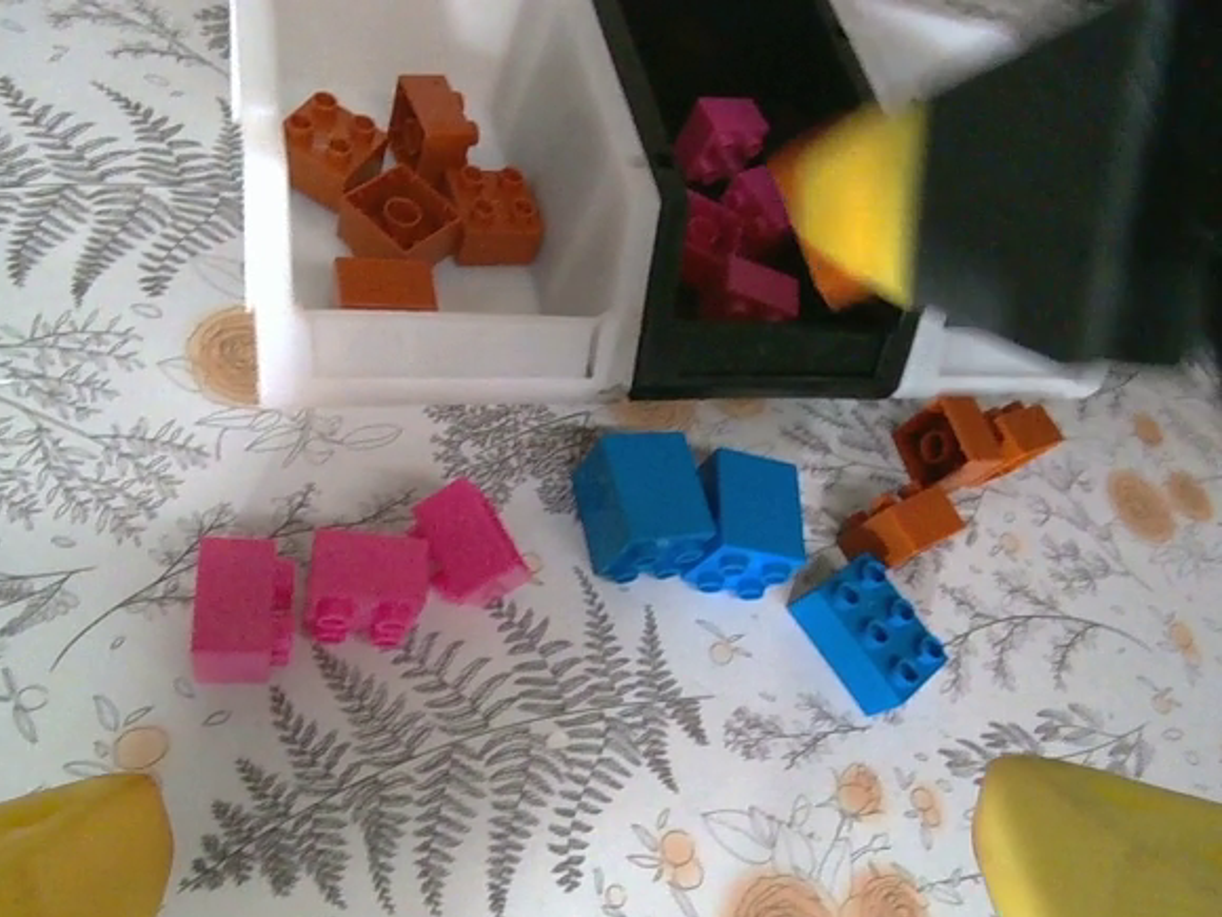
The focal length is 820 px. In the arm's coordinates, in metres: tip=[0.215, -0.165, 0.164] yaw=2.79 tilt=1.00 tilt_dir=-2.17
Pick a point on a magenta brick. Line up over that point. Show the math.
Magenta brick: pixel (719, 142)
Spot straight below the gripper: (373, 895)
Error right in the picture ≈ 0.118 m
Error up in the picture ≈ 0.302 m
Picture right, in the arm's axes = (cos(yaw), sin(yaw)) = (cos(2.79), sin(2.79)) = (-0.939, 0.344)
Picture up, in the arm's axes = (-sin(yaw), cos(yaw)) = (-0.344, -0.939)
Move = error right × picture right + error up × picture up = 0.118 × (-0.939, 0.344) + 0.302 × (-0.344, -0.939) = (-0.215, -0.243) m
New position = tip + move = (0.215, -0.165) + (-0.215, -0.243) = (0.000, -0.408) m
Distance to move = √((-0.215)² + (-0.243)²) = 0.324 m
Lined up already (within 0.02 m)? 0.324 ≥ 0.02, so no
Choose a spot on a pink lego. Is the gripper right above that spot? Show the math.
Pink lego: pixel (479, 563)
Spot straight below the gripper: (373, 895)
Error right in the picture ≈ 0.017 m
Error up in the picture ≈ 0.084 m
Picture right, in the arm's axes = (cos(yaw), sin(yaw)) = (cos(2.79), sin(2.79)) = (-0.939, 0.344)
Picture up, in the arm's axes = (-sin(yaw), cos(yaw)) = (-0.344, -0.939)
Move = error right × picture right + error up × picture up = 0.017 × (-0.939, 0.344) + 0.084 × (-0.344, -0.939) = (-0.045, -0.073) m
New position = tip + move = (0.215, -0.165) + (-0.045, -0.073) = (0.170, -0.238) m
Distance to move = √((-0.045)² + (-0.073)²) = 0.086 m
Lined up (within 0.02 m)? 0.086 ≥ 0.02, so no
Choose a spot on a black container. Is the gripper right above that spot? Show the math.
Black container: pixel (780, 53)
Spot straight below the gripper: (373, 895)
Error right in the picture ≈ 0.137 m
Error up in the picture ≈ 0.336 m
Picture right, in the arm's axes = (cos(yaw), sin(yaw)) = (cos(2.79), sin(2.79)) = (-0.939, 0.344)
Picture up, in the arm's axes = (-sin(yaw), cos(yaw)) = (-0.344, -0.939)
Move = error right × picture right + error up × picture up = 0.137 × (-0.939, 0.344) + 0.336 × (-0.344, -0.939) = (-0.244, -0.268) m
New position = tip + move = (0.215, -0.165) + (-0.244, -0.268) = (-0.029, -0.433) m
Distance to move = √((-0.244)² + (-0.268)²) = 0.362 m
Lined up (within 0.02 m)? 0.362 ≥ 0.02, so no
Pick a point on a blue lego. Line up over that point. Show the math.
Blue lego: pixel (858, 622)
Spot straight below the gripper: (373, 895)
Error right in the picture ≈ 0.155 m
Error up in the picture ≈ 0.086 m
Picture right, in the arm's axes = (cos(yaw), sin(yaw)) = (cos(2.79), sin(2.79)) = (-0.939, 0.344)
Picture up, in the arm's axes = (-sin(yaw), cos(yaw)) = (-0.344, -0.939)
Move = error right × picture right + error up × picture up = 0.155 × (-0.939, 0.344) + 0.086 × (-0.344, -0.939) = (-0.175, -0.027) m
New position = tip + move = (0.215, -0.165) + (-0.175, -0.027) = (0.040, -0.192) m
Distance to move = √((-0.175)² + (-0.027)²) = 0.177 m
Lined up already (within 0.02 m)? 0.177 ≥ 0.02, so no
